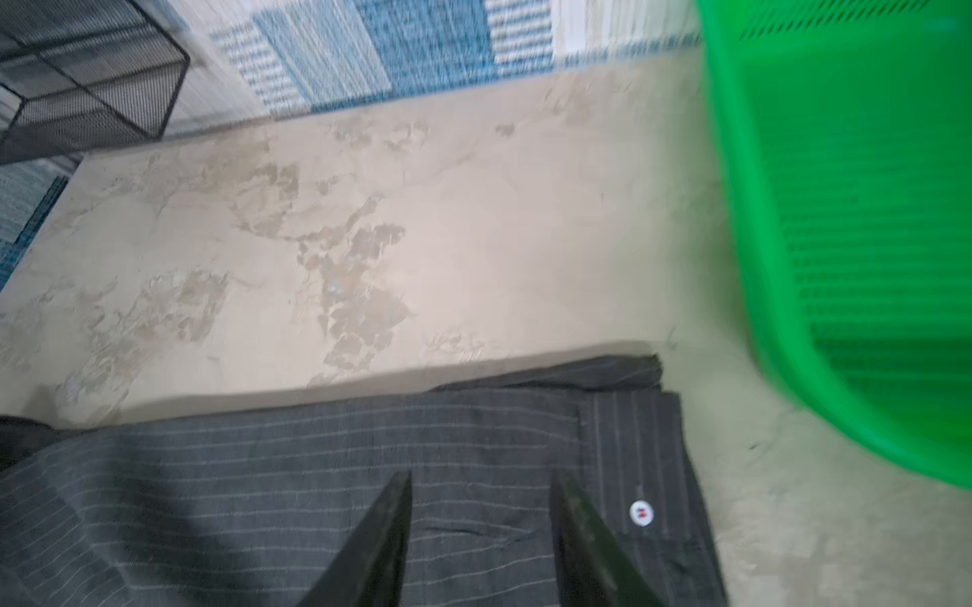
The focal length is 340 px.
Suppose the picture is rotated 270 degrees counterclockwise. Is the fabric seen at x=214, y=509 then in the bottom or top half?
Answer: top
Compared with the spot now at the image centre, does the white button seen at x=643, y=515 slip out of the picture earlier or later when the camera turns right?
Answer: later
